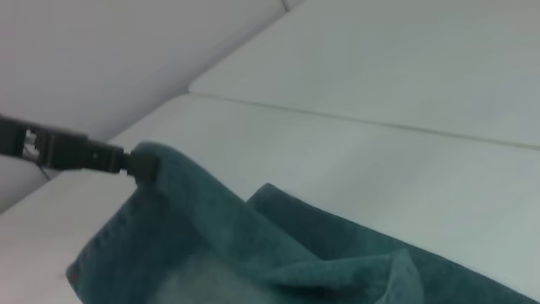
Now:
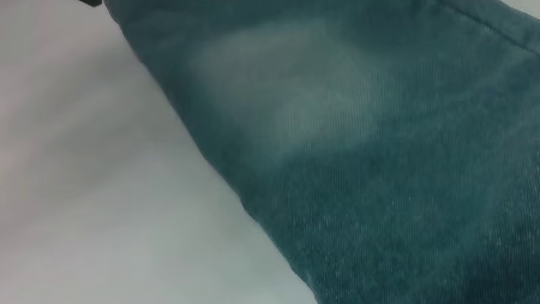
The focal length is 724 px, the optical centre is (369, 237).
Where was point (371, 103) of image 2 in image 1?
out of view
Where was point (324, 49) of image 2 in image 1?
out of view
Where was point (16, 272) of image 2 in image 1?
out of view
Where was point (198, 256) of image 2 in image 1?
out of view
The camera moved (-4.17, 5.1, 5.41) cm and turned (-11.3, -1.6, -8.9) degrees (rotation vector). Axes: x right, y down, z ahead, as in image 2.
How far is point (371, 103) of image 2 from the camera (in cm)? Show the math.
Same point in image 1: out of view, so can't triangulate
Depth by eye ≈ 35.5 cm
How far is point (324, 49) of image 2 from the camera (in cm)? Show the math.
Same point in image 1: out of view, so can't triangulate
Depth by eye ≈ 40.9 cm
